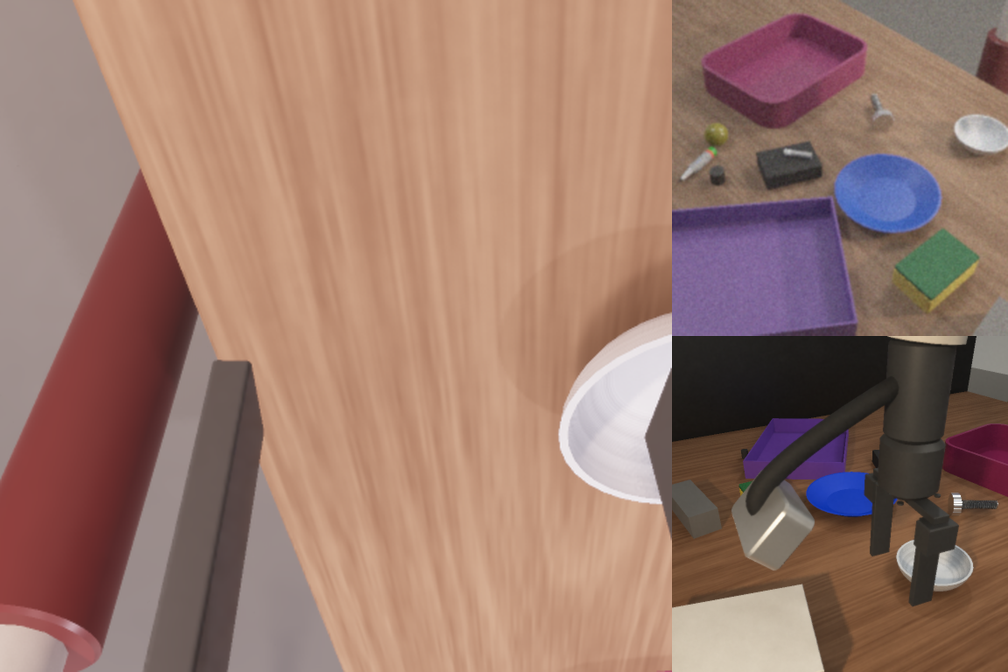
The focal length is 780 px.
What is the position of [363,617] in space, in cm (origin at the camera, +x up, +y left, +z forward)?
(-16.2, -1.6, 44.9)

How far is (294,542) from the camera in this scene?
0.394m

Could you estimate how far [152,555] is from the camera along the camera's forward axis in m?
1.931

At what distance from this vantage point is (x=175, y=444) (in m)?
1.604

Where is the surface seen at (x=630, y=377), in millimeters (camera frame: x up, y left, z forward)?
(-15, -110, 287)

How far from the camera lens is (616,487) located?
29.5cm

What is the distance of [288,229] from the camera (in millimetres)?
255

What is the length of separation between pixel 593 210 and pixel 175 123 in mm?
129

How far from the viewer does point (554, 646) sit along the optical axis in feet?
1.512

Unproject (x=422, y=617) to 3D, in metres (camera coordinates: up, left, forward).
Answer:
(-0.161, -0.049, 0.445)

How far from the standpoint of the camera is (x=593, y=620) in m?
0.435

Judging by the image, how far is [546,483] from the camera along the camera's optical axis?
1.131 feet

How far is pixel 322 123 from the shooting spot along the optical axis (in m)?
0.227
